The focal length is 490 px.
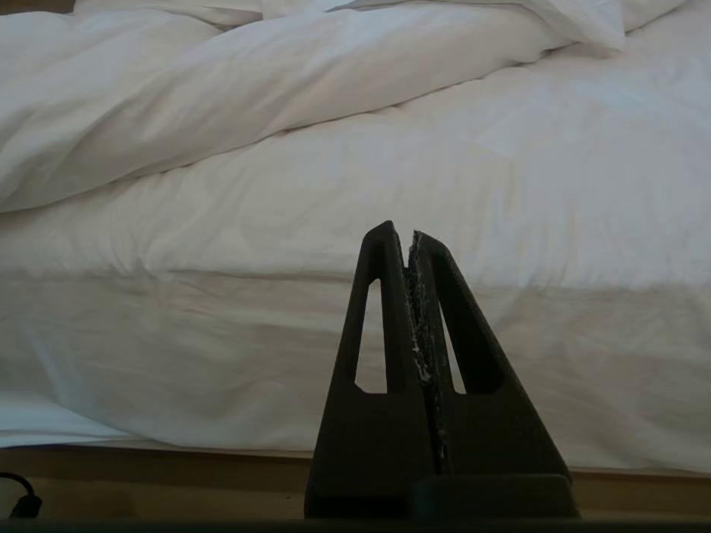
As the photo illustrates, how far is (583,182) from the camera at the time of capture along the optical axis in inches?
15.58

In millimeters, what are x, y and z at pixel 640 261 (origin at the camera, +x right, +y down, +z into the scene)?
(213, -3, 357)

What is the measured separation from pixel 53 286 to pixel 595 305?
1.387ft

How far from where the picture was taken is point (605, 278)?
0.355 meters

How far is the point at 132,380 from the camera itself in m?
0.453

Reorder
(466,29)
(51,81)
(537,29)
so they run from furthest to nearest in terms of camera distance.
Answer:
1. (537,29)
2. (466,29)
3. (51,81)

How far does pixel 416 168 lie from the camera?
40.0 cm

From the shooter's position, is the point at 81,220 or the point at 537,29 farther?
the point at 537,29

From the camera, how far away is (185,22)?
0.476 metres

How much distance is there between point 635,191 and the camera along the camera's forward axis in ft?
1.276

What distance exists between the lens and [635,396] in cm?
40.4

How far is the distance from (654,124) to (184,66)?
42.2 cm

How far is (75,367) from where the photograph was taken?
0.451 metres

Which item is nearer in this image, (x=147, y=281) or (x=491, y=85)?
(x=147, y=281)

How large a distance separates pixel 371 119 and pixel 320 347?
0.210m

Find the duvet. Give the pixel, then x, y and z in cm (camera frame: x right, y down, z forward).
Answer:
[114,107], at (-17.1, -11.3, 35.1)

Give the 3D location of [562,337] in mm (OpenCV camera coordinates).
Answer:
(161, 55, 374)

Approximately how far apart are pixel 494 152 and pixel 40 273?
15.11 inches
